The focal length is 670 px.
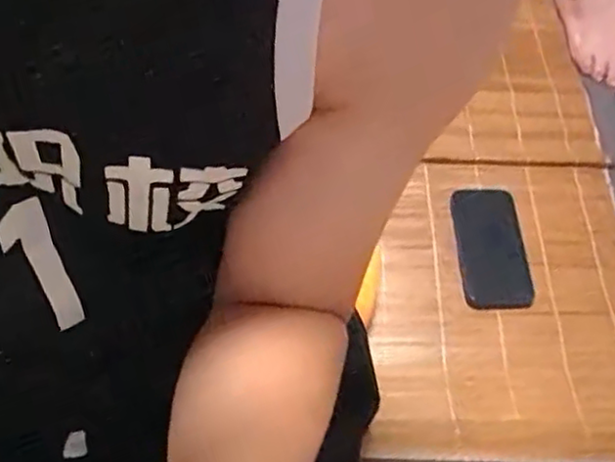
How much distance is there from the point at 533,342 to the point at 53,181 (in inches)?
21.09

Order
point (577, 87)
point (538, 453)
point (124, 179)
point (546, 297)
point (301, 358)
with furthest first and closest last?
1. point (577, 87)
2. point (546, 297)
3. point (538, 453)
4. point (301, 358)
5. point (124, 179)

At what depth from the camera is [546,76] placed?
2.949 ft

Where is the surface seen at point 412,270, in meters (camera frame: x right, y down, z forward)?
(0.119, 0.045, 0.757)

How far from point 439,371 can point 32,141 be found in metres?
0.502

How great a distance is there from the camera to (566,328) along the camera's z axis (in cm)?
70.5

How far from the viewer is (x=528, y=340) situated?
699mm

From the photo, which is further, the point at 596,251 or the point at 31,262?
the point at 596,251

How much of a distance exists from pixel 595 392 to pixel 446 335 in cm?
15.4

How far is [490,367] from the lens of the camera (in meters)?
0.685

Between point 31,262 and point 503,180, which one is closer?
point 31,262

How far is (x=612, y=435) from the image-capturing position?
0.630m

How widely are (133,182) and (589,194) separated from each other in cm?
65.7

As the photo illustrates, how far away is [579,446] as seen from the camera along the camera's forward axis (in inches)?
24.58

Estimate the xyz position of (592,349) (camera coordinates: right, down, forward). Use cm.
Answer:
(29.5, 12.3, 69.1)

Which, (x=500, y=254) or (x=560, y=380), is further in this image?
(x=500, y=254)

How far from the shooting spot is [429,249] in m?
0.762

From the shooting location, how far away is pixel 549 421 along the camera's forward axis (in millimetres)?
644

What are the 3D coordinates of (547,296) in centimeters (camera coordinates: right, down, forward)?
(26.1, 7.1, 72.6)

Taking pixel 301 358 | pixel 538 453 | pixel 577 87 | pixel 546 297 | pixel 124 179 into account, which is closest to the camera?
pixel 124 179

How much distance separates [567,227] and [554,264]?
62 millimetres

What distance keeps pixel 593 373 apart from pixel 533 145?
1.011ft

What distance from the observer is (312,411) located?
338 millimetres
